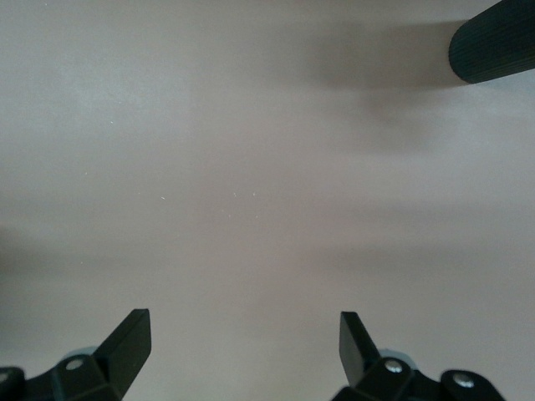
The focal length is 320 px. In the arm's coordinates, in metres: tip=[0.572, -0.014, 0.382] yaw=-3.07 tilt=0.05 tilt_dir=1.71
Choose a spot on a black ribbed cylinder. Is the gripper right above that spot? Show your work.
Black ribbed cylinder: pixel (493, 46)
Going straight down, the gripper lands at: (260, 199)
Error right in the picture ≈ 0.292 m
Error up in the picture ≈ 0.207 m
Picture right, in the arm's axes = (cos(yaw), sin(yaw)) = (cos(-3.07), sin(-3.07)) = (-0.997, -0.072)
Picture up, in the arm's axes = (-sin(yaw), cos(yaw)) = (0.072, -0.997)
Move = error right × picture right + error up × picture up = 0.292 × (-0.997, -0.072) + 0.207 × (0.072, -0.997) = (-0.276, -0.227) m
Goal = tip + move = (0.572, -0.014) + (-0.276, -0.227) = (0.296, -0.241) m
Length of the move = √((-0.276)² + (-0.227)²) = 0.357 m
Lined up (within 0.02 m)? 0.357 ≥ 0.02, so no
